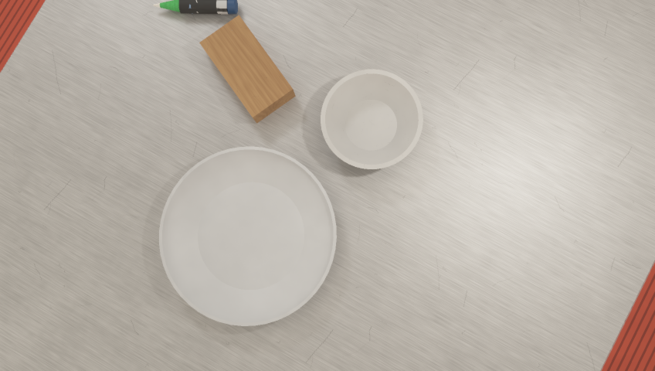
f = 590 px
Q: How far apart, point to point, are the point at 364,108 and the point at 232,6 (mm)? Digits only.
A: 185
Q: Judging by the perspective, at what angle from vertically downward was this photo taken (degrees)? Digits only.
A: 8
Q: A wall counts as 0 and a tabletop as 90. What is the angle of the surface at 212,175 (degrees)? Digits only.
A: 59
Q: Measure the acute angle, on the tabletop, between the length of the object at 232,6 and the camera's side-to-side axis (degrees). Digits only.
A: 2
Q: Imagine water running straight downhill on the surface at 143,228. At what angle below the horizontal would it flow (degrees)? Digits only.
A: 0
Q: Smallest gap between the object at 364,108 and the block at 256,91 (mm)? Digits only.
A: 37
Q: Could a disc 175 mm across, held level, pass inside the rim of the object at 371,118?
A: no
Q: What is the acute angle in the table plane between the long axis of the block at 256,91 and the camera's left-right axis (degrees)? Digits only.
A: 55
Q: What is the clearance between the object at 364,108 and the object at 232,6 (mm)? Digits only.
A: 146
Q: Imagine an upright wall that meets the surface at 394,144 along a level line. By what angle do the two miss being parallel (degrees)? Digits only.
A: 37
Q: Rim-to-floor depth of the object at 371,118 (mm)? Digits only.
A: 28
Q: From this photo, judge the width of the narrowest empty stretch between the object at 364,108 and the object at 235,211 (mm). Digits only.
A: 31
